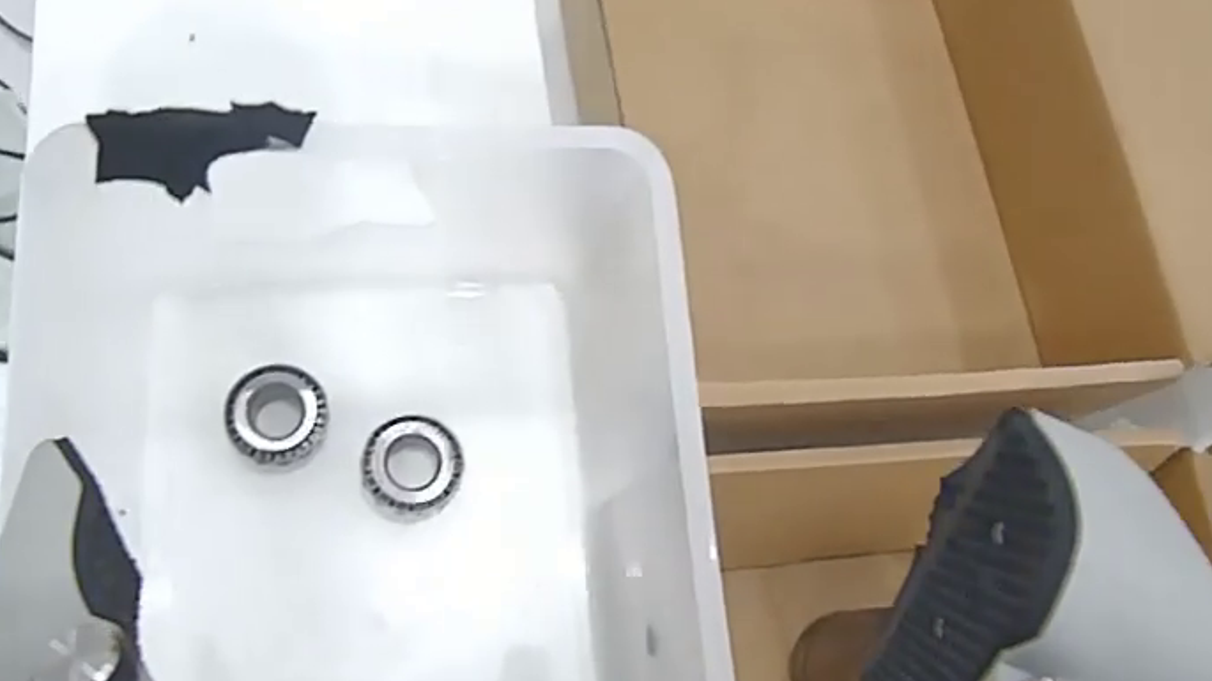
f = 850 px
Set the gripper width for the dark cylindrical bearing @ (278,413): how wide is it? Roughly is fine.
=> 0.04 meters
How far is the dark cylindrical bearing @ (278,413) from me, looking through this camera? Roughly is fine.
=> 0.32 meters
